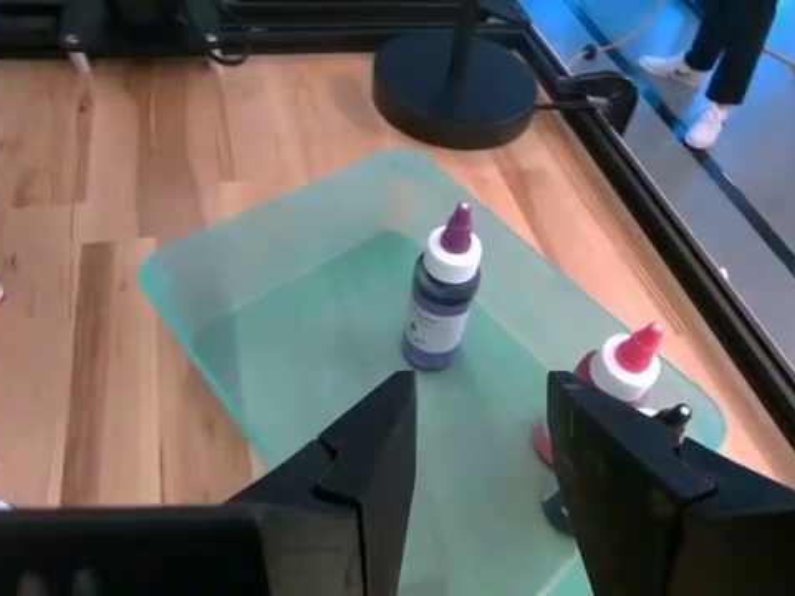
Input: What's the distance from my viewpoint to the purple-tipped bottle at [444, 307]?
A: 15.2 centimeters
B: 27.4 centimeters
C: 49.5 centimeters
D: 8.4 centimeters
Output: B: 27.4 centimeters
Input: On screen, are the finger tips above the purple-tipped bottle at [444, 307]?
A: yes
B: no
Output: B: no
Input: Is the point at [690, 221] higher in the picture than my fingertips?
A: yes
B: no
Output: A: yes
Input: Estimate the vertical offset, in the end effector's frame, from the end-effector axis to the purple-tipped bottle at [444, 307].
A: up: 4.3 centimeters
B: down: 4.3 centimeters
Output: B: down: 4.3 centimeters
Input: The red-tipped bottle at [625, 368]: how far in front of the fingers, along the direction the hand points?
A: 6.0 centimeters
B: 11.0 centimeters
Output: B: 11.0 centimeters
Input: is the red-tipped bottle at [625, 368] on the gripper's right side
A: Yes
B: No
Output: A: Yes
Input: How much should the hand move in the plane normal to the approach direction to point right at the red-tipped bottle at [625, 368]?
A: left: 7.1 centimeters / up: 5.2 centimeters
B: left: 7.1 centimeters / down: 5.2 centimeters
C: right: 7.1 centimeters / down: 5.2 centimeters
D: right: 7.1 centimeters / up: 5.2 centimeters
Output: C: right: 7.1 centimeters / down: 5.2 centimeters
